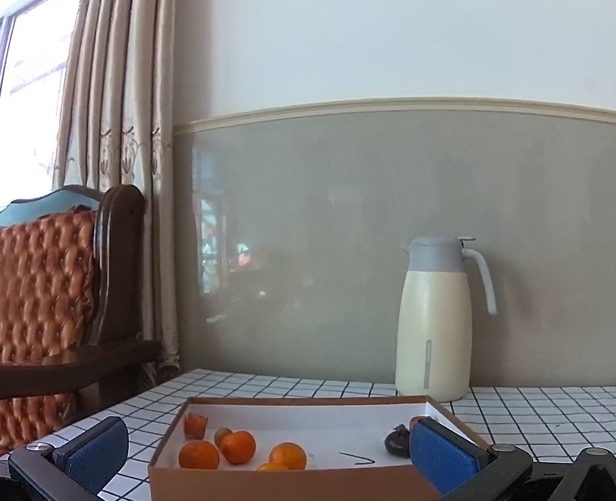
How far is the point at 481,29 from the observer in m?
0.83

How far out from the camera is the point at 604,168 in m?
0.74

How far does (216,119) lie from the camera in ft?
3.12

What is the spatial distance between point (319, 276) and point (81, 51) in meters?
0.86

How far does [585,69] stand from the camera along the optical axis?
77.2 cm

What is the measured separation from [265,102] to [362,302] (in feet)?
1.63

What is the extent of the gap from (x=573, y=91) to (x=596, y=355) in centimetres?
56.7

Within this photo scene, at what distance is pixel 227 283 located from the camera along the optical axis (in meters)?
0.92

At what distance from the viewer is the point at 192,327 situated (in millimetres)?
936

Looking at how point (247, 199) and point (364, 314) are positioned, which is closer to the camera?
point (364, 314)

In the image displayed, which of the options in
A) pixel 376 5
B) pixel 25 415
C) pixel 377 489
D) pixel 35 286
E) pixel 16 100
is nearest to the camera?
pixel 377 489

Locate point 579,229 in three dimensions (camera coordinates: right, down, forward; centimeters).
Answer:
(55.6, -6.5, 75.3)

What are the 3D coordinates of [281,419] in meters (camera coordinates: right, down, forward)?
(-0.033, 0.222, 0.535)

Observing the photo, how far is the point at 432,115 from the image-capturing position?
840 millimetres

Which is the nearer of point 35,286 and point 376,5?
point 35,286

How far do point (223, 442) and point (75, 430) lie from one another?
0.749 ft

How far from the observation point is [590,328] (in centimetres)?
73.3

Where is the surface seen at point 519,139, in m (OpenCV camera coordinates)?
(0.438, -0.242, 0.795)

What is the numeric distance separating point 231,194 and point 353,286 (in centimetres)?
33.2

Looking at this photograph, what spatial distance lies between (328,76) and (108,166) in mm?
540

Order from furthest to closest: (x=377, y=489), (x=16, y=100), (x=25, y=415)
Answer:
(x=16, y=100) > (x=25, y=415) > (x=377, y=489)

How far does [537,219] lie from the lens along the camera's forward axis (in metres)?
0.78
